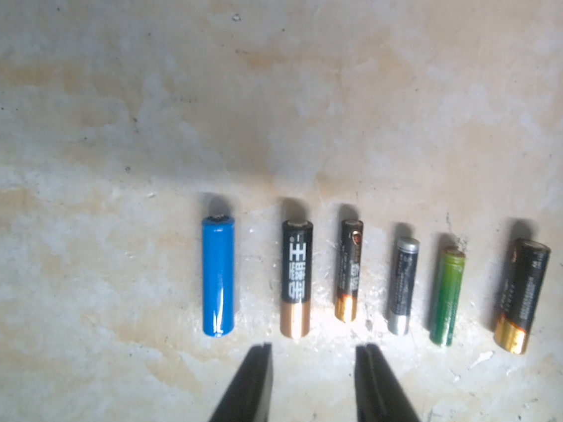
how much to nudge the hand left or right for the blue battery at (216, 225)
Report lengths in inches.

left: 1.7

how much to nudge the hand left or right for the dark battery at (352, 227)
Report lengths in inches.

right: 0.5

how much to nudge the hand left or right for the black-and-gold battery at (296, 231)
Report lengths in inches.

left: 0.4

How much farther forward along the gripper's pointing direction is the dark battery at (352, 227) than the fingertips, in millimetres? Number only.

57

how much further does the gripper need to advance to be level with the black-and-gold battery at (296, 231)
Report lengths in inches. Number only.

2.1

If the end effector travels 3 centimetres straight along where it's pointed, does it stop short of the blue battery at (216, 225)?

yes

